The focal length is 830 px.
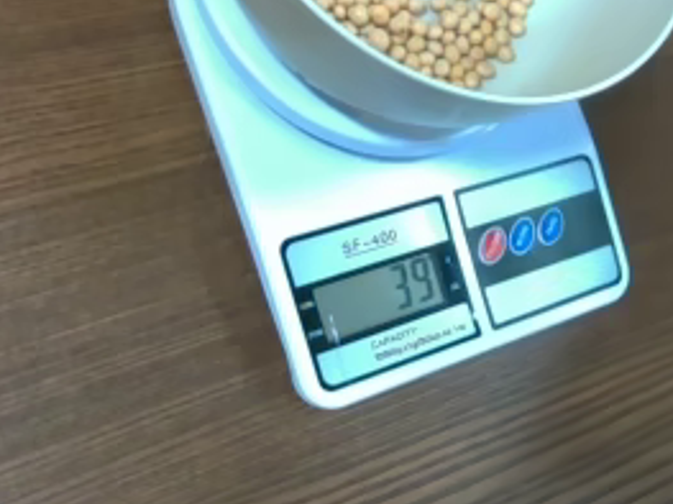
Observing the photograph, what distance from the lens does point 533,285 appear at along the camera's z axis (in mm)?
322

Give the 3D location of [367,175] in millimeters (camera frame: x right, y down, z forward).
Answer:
(11, -27, 302)

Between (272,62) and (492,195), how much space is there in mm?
101

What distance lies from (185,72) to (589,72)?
14.6cm

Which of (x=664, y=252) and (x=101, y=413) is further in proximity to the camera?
(x=664, y=252)

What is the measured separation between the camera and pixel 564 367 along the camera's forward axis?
337 millimetres

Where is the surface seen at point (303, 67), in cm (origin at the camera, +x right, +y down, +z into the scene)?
(-1.0, -5.5, 25.3)

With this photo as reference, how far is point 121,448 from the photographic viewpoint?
0.276 m

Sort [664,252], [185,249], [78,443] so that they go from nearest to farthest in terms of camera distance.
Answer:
[78,443] < [185,249] < [664,252]

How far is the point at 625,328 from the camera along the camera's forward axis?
0.351 m

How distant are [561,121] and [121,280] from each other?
0.183 m

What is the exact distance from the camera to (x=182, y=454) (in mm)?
281

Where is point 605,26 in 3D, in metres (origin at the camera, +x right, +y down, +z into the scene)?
(0.093, -0.077, 0.287)

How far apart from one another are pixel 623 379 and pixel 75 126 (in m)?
0.239

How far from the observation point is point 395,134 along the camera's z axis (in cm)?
28.3

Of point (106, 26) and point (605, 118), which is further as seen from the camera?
point (605, 118)

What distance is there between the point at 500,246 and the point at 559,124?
5.9 cm

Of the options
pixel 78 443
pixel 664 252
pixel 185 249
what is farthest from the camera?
pixel 664 252

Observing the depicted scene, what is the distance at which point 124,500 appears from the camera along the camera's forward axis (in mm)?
272

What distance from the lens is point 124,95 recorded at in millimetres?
306

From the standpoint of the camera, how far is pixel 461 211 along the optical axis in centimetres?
31.4

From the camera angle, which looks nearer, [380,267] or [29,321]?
[29,321]

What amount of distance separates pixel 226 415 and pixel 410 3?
156 millimetres
